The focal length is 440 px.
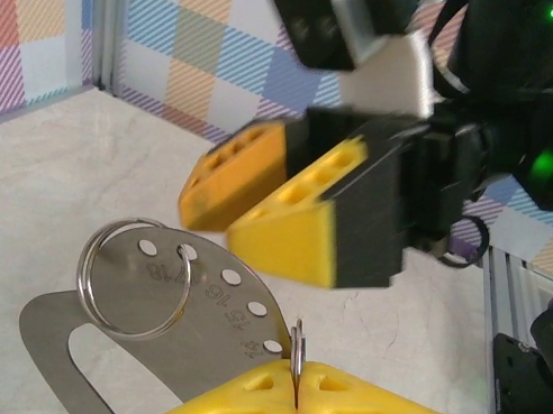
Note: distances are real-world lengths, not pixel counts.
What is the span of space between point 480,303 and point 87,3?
76.8cm

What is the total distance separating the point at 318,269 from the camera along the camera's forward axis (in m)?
0.15

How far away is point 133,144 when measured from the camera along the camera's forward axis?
66.9 centimetres

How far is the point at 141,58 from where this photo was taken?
0.81 meters

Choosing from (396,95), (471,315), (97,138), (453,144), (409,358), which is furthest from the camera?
(97,138)

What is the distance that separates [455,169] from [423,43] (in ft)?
0.18

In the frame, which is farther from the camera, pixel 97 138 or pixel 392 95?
pixel 97 138

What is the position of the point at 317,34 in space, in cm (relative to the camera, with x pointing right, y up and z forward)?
(1.7, 7.3, 18.7)

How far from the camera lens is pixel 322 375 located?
0.270ft

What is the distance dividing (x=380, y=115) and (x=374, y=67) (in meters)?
0.02

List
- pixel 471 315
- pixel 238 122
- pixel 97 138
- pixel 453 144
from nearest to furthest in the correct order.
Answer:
pixel 453 144 → pixel 471 315 → pixel 97 138 → pixel 238 122

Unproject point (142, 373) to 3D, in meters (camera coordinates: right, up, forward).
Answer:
(-0.118, -0.146, 0.387)

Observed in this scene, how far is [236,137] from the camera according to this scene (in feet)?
0.70

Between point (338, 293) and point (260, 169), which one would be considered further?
point (338, 293)

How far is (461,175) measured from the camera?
0.576 feet

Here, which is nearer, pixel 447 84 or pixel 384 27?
pixel 384 27

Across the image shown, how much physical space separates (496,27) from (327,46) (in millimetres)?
75

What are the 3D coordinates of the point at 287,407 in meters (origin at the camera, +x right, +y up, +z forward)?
(0.002, -0.033, 0.071)

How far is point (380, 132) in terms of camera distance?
0.572 ft

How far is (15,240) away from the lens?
465 mm

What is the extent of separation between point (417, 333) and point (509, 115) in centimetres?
36.9

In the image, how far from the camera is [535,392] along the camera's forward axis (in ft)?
1.41

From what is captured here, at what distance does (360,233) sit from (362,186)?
18 mm
